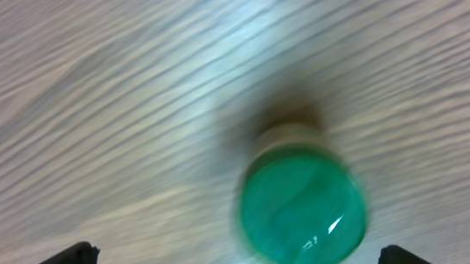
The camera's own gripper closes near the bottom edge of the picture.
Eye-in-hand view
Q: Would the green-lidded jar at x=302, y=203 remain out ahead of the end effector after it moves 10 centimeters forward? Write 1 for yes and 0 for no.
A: 0
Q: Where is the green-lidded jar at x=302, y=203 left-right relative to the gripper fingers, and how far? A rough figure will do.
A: Close to 3 centimeters to the right.
